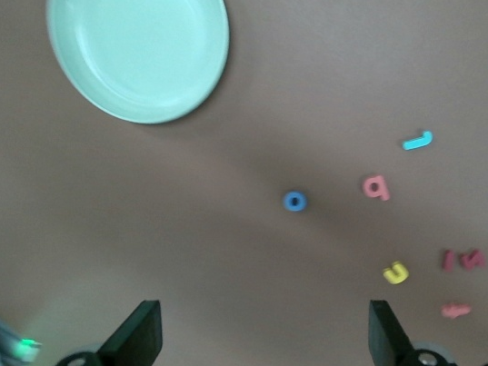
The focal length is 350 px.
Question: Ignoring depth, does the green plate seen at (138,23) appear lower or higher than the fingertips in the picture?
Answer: higher

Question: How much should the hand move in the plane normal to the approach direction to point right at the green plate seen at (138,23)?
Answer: left: 158 mm / up: 211 mm

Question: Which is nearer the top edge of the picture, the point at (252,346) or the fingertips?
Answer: the fingertips

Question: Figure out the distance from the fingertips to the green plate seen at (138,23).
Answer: 361 mm

